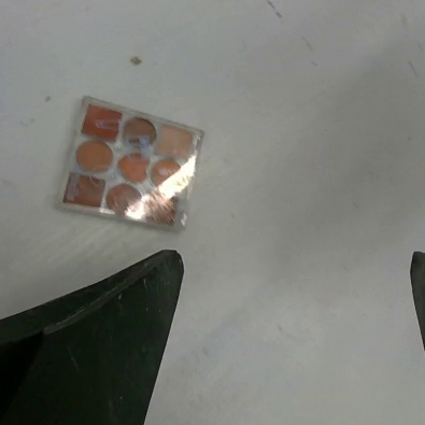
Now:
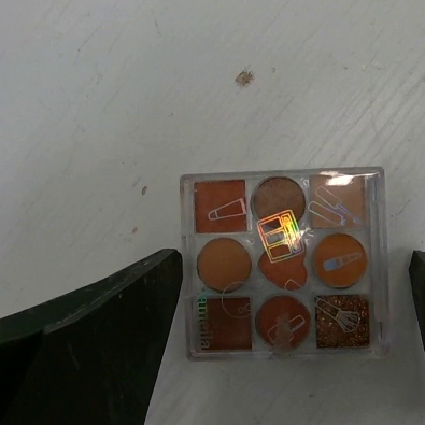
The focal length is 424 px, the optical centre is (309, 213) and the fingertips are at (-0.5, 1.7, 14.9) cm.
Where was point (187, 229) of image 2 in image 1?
[77, 128]
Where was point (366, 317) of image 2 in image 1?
[174, 208]
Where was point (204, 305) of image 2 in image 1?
[76, 177]
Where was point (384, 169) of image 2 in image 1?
[204, 134]
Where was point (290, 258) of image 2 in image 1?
[138, 164]
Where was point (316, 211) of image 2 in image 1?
[161, 142]
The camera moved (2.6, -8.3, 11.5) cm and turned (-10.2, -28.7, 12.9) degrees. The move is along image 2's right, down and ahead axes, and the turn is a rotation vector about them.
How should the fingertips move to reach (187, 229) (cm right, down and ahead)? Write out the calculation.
Same point in image 1: (77, 128)
Lens distortion: small
Without the rotation = (77, 128) rotated by (10.2, 28.7, -12.9) degrees = (284, 90)
Shift in y = 90 - 229 = -139 px
Pixels from centre = 90 - 213 = -123 px
Depth = (focal length × move down - pixels from centre × move ahead) / shift = (424 × (-8.3) - (-123) × 11.5) / (-139) = (-3519.2 - (-1414.5)) / (-139) = -2104.7 / (-139) = 15.1 cm
Right of the camera = (x - centre x) × depth / focal length = (187 - 309) × 15.1 / 424 = -4.3 cm
Down from the camera = (y - centre y) × depth / focal length = (229 - 213) × 15.1 / 424 = 0.6 cm
From the fingertips = (right, down, depth) - fingertips = (-4.3, 0.6, 15.1) - (-0.5, 1.7, 14.9) = (-3.8, -1.1, 0.2) cm
Between the fingers? maybe
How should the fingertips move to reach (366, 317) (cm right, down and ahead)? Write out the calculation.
Same point in image 1: (174, 208)
Lens distortion: small
Without the rotation = (174, 208) rotated by (10.2, 28.7, -12.9) degrees = (384, 138)
Shift in y = 138 - 317 = -179 px
Pixels from centre = 138 - 213 = -75 px
Depth = (focal length × move down - pixels from centre × move ahead) / shift = (424 × (-8.3) - (-75) × 11.5) / (-179) = (-3519.2 - (-862.5)) / (-179) = -2656.7 / (-179) = 14.8 cm
Right of the camera = (x - centre x) × depth / focal length = (366 - 309) × 14.8 / 424 = 2.0 cm
Down from the camera = (y - centre y) × depth / focal length = (317 - 213) × 14.8 / 424 = 3.6 cm
From the fingertips = (right, down, depth) - fingertips = (2.0, 3.6, 14.8) - (-0.5, 1.7, 14.9) = (2.5, 1.9, -0.1) cm
Between the fingers? maybe
